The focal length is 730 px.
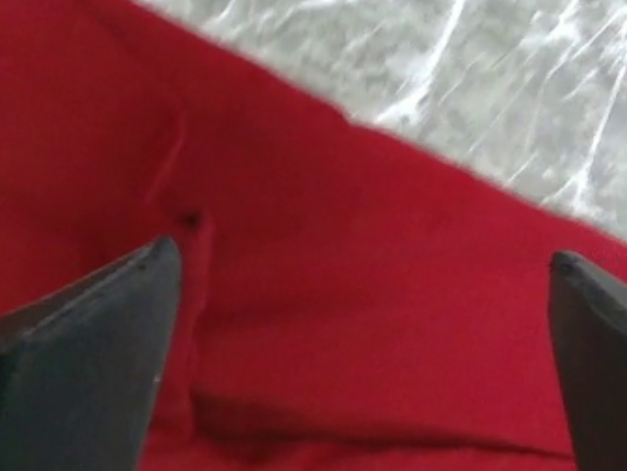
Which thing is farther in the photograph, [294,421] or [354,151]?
[294,421]

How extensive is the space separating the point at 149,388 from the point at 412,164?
18.6cm

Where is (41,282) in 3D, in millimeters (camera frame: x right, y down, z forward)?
(-87, 14, 246)

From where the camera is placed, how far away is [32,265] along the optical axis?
9.57 inches

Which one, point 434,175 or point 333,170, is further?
point 434,175

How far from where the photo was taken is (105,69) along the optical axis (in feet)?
0.774

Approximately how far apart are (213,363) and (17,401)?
0.193 meters

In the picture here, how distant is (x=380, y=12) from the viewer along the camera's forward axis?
276 millimetres

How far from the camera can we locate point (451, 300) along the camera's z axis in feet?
1.075

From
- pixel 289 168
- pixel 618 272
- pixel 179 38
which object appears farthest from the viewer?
pixel 618 272

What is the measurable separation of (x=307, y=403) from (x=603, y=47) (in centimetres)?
21.3

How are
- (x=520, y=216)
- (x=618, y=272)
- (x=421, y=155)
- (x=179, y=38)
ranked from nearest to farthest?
(x=179, y=38), (x=421, y=155), (x=520, y=216), (x=618, y=272)

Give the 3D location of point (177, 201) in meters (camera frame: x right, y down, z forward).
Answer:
(-0.046, -0.012, 0.257)

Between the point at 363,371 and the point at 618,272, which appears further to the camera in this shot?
the point at 618,272

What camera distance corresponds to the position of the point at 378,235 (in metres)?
0.299

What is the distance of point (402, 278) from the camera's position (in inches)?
12.29

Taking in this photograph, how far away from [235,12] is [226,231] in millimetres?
78

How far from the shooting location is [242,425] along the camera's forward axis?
29.6 cm

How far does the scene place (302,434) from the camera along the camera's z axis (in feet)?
1.020

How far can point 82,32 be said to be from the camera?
230 mm

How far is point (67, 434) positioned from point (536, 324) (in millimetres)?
292

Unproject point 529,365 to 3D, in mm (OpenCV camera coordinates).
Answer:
(110, 66, 365)

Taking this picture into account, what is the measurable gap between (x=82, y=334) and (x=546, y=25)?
0.268 m
